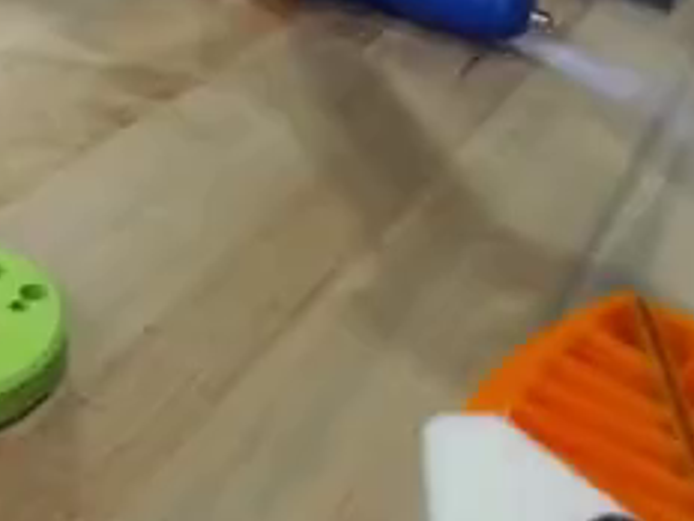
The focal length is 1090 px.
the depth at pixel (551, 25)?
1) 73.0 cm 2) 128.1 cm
1
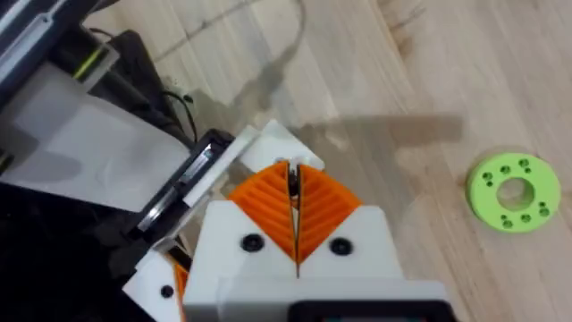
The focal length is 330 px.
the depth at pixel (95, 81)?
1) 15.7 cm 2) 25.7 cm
1
